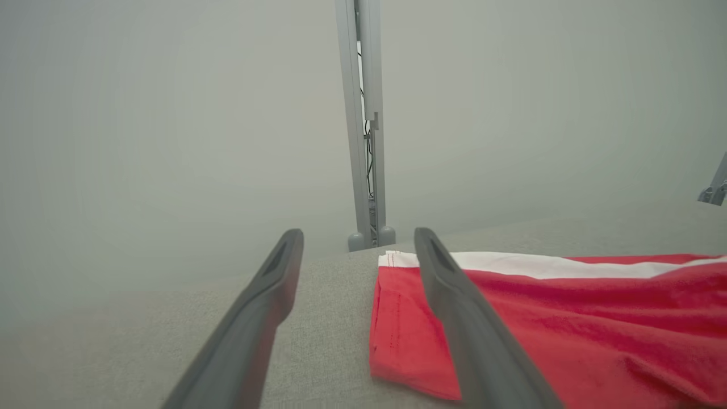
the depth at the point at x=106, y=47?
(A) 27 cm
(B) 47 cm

(B)

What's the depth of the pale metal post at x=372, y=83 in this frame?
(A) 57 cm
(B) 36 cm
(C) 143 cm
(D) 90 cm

(A)

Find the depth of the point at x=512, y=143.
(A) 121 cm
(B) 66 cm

(B)

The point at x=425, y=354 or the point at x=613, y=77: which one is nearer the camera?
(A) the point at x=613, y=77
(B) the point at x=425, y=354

(B)

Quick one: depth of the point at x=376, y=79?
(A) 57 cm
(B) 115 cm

(A)

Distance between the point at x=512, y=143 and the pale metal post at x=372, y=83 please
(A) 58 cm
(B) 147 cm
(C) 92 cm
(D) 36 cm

(D)

